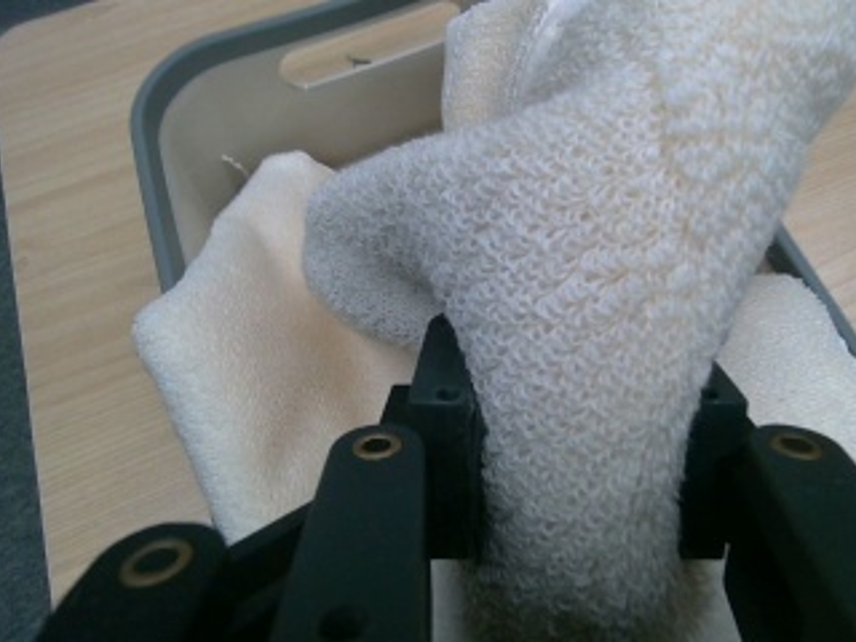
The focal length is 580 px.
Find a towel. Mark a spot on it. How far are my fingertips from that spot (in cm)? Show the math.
Where the fingertips would meet: at (539, 359), depth ≈ 11.4 cm
Towel: at (565, 223), depth ≈ 7.9 cm
Forward = object depth − fingertip depth = 7.9 − 11.4 = -3.5 cm
Right of the fingertips ≈ 0.1 cm
Down from the fingertips ≈ -2.1 cm
Straight-line distance = √(forward² + right² + down²) = √((-3.5)² + 0.1² + (-2.1)²) = 4.1 cm
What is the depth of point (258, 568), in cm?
6.6
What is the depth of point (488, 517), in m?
0.082
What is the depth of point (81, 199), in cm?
31.3
